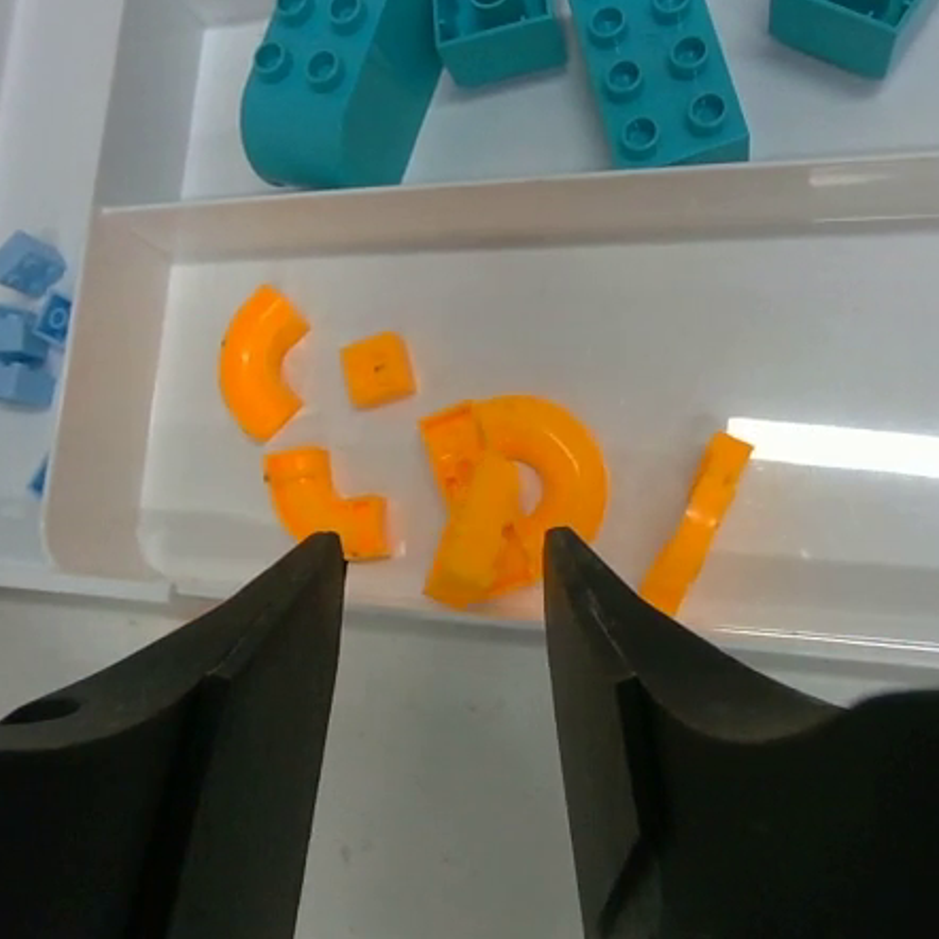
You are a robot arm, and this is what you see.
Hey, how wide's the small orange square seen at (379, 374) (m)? 0.018
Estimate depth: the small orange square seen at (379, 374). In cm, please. 22.3
